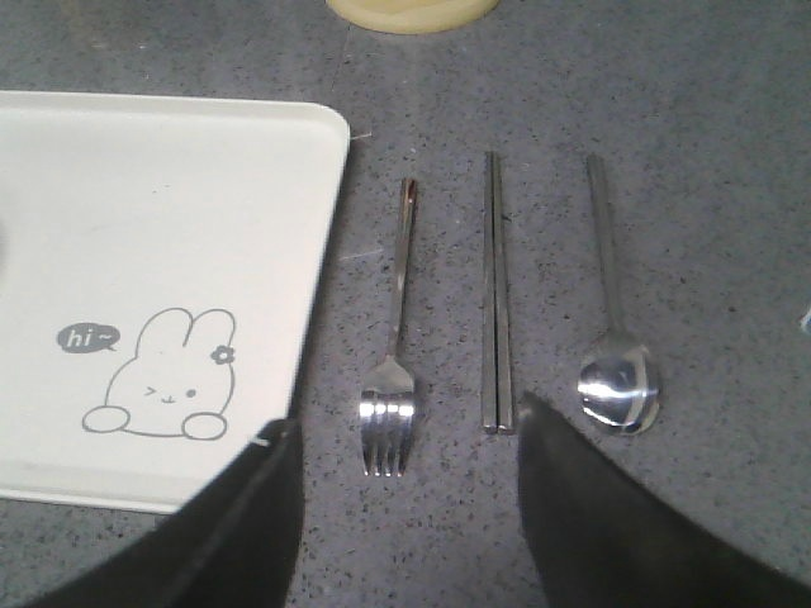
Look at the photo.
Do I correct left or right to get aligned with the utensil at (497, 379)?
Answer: Right.
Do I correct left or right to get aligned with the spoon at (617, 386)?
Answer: Right.
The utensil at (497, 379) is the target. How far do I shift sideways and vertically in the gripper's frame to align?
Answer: Right 4.1 cm / down 7.3 cm.
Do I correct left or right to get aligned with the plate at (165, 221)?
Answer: Left.
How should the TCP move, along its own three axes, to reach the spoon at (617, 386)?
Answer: Right 9.6 cm / down 7.4 cm / forward 16.0 cm.
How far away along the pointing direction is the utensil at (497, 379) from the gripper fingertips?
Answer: 16.5 cm.
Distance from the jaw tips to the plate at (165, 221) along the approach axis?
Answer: 25.6 cm.
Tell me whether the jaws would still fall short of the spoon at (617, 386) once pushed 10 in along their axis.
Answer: Nope.
